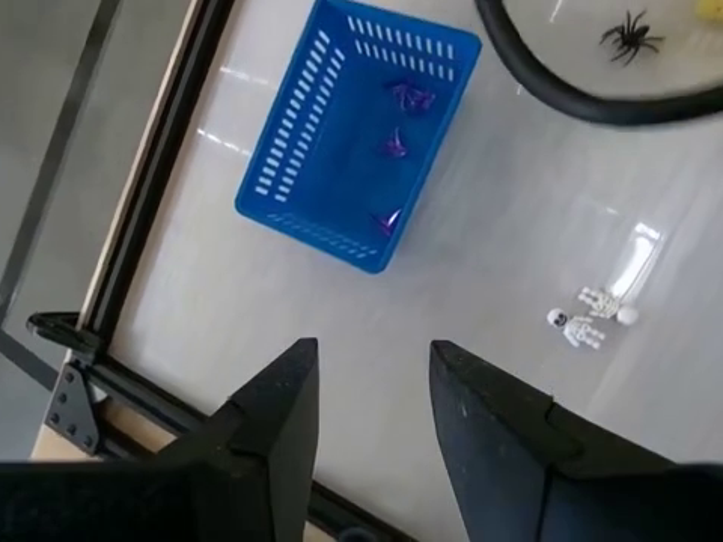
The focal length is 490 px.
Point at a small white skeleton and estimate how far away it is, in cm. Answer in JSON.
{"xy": [579, 331], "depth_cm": 30.8}
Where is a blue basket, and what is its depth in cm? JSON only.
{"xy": [329, 188], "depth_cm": 36.4}
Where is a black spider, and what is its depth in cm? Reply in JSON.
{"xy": [633, 38], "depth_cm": 30.4}
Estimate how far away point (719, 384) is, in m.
0.286
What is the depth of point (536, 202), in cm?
32.1
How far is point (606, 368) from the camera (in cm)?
30.6
